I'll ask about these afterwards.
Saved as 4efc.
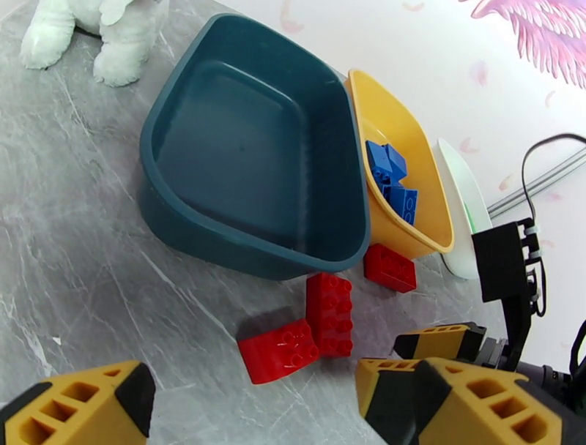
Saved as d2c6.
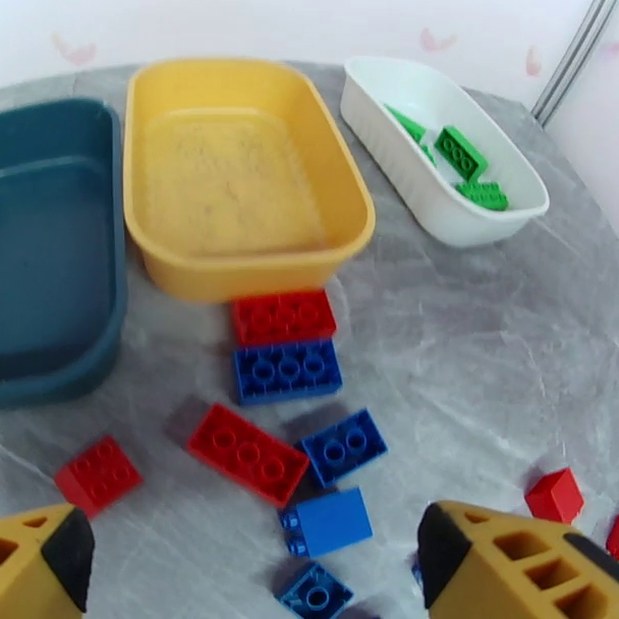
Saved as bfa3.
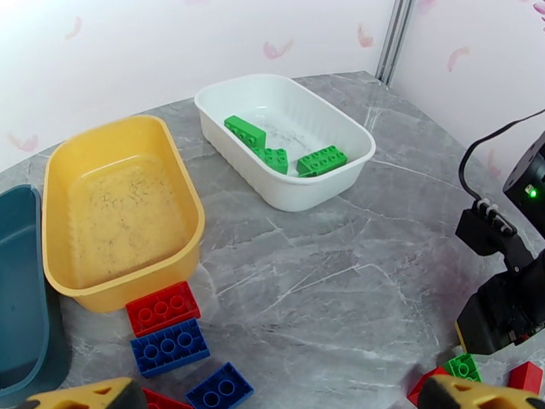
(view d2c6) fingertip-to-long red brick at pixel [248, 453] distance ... 14.7 centimetres.
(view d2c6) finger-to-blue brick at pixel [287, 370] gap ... 17.7 centimetres.
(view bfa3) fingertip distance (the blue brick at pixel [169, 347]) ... 20.0 centimetres.
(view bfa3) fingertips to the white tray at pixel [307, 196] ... 27.6 centimetres.
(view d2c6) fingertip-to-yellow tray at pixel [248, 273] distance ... 17.7 centimetres.
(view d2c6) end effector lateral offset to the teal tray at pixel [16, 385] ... Left 12.0 centimetres.
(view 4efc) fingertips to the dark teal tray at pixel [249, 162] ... 20.3 centimetres.
